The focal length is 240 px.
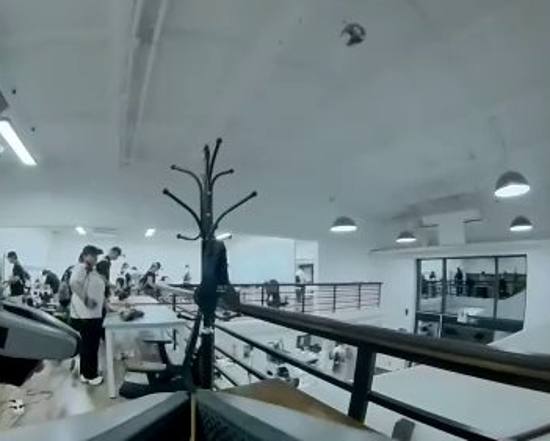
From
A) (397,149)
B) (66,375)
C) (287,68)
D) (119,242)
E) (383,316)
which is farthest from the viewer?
(383,316)

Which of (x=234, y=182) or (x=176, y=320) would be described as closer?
(x=176, y=320)

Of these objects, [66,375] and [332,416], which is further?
[66,375]

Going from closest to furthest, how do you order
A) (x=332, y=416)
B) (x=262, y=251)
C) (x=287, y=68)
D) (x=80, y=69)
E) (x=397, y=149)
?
(x=332, y=416) < (x=80, y=69) < (x=287, y=68) < (x=397, y=149) < (x=262, y=251)

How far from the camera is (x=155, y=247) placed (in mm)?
4305

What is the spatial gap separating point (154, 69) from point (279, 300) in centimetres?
515.3

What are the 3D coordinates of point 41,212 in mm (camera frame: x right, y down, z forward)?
(-4105, -402, 3020)

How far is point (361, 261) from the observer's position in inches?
264.27

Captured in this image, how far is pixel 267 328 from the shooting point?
184.07 inches

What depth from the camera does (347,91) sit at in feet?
10.77

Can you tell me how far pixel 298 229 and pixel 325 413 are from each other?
4925mm

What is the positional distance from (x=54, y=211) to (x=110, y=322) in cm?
315.3

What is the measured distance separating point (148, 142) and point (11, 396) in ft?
13.47

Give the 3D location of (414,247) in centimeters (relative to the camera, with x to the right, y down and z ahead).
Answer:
(396.1, 58.9, 677.0)

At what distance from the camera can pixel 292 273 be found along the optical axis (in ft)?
19.41

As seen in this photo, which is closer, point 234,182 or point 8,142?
point 8,142

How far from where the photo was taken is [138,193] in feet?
13.00

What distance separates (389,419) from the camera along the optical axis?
5.624 ft

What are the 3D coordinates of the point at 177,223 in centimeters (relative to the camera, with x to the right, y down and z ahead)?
(-184.2, 1.2, 437.2)

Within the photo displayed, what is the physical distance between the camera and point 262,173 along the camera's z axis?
5.02m

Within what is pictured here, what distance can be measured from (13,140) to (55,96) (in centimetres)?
75.9

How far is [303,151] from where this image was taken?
4633 mm

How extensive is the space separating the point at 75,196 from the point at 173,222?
1.93 meters
